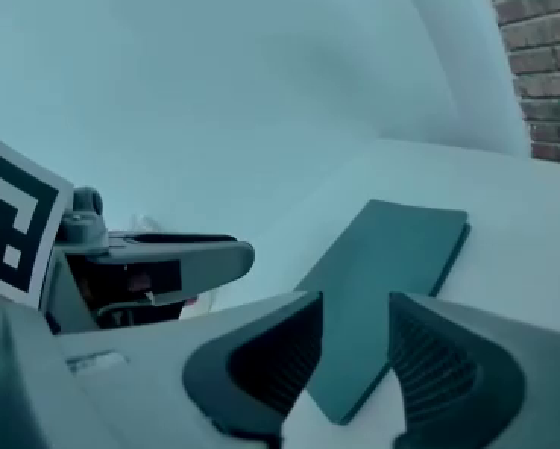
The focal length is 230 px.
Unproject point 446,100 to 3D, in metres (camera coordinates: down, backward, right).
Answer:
(-0.228, -0.309, 0.305)

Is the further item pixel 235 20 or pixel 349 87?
pixel 349 87

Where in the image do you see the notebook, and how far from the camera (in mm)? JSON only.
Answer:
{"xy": [393, 243], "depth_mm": 239}

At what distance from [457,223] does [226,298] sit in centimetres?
37.2

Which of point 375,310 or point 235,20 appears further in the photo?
point 235,20

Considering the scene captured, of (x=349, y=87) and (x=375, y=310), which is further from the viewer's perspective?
(x=349, y=87)

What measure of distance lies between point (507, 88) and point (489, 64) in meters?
0.085

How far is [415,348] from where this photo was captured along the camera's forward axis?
0.080 m

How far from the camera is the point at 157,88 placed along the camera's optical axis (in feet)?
1.213

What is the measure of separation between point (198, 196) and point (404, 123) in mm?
487

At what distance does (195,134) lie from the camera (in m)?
0.411

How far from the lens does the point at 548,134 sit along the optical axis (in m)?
0.258

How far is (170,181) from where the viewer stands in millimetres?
438

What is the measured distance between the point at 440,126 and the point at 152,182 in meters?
0.593

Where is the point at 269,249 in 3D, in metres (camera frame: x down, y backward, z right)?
(0.045, -0.434, -0.020)

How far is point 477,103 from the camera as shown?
0.983 ft

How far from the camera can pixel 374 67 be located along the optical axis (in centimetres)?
39.3

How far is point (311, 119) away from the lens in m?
0.427
